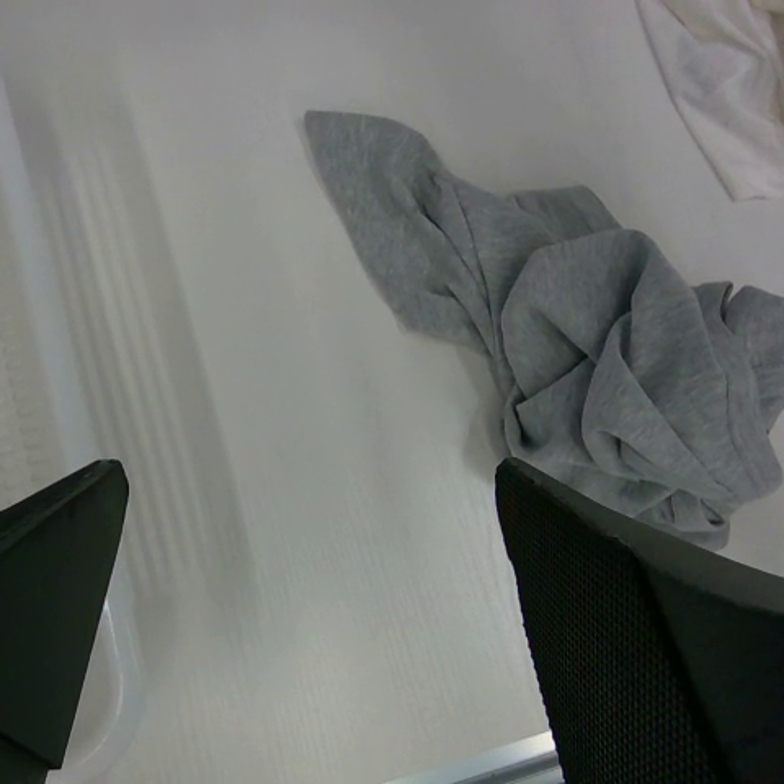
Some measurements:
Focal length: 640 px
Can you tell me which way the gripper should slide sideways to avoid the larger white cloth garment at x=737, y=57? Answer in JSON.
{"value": "left"}

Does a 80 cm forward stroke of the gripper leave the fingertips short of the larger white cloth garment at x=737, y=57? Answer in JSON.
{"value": false}

